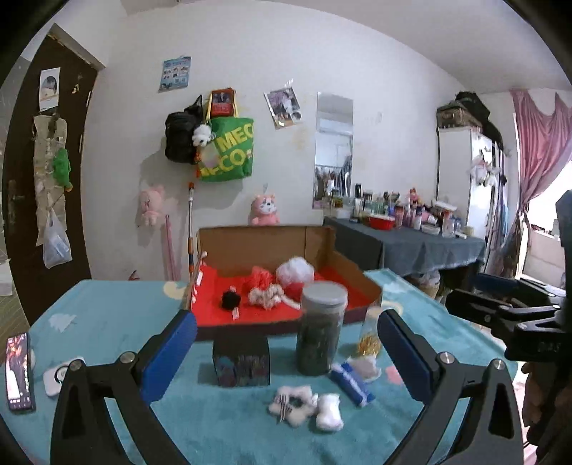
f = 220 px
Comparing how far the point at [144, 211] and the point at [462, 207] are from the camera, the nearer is the point at [144, 211].
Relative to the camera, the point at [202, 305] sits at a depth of 0.4m.
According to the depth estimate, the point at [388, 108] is 1.4m from the camera.
